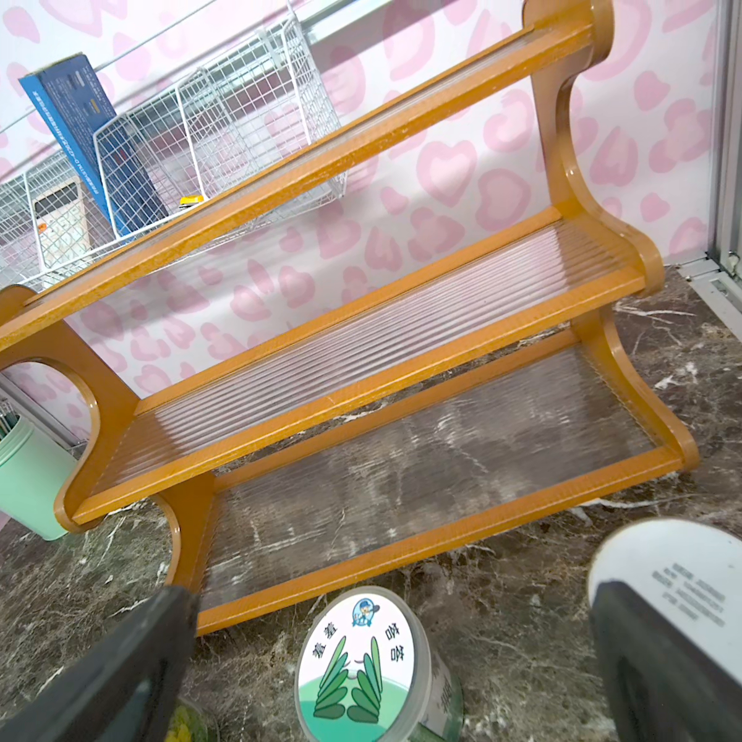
<question>How deep is the white-lidded container located at (x=376, y=686) relative to the fingertips, in the gripper's pointing direction?</question>
<answer>Still 0.074 m.</answer>
<question>To get my fingers lined up with the white-lidded container located at (x=376, y=686), which way and how far do I move sideways?</question>
<answer>Something like 0.007 m to the left.</answer>
<question>For the tool to point directly at the white-lidded container located at (x=376, y=686), does it move up or down in the camera picture?</question>
<answer>Down, in the image.</answer>
